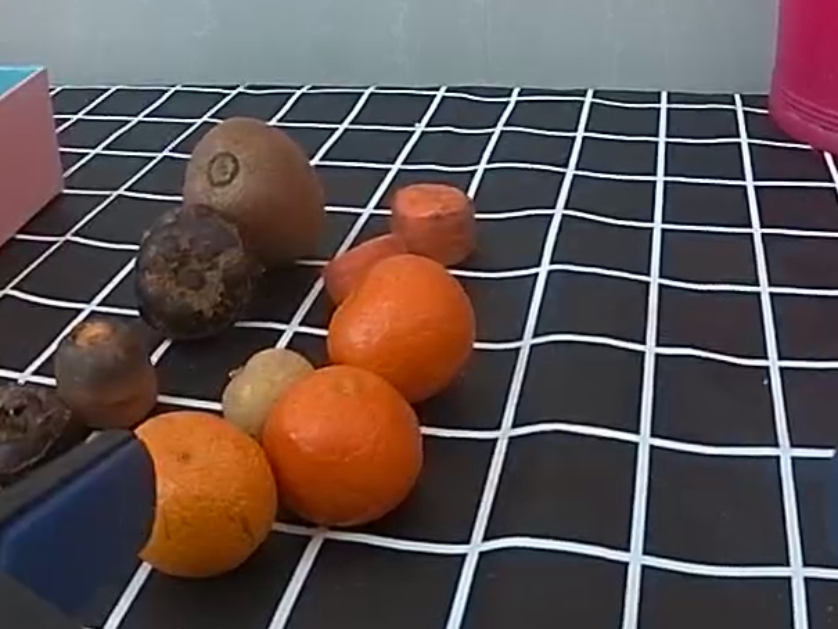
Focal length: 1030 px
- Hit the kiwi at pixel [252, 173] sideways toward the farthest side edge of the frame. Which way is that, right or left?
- Right
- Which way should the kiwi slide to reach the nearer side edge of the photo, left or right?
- Left
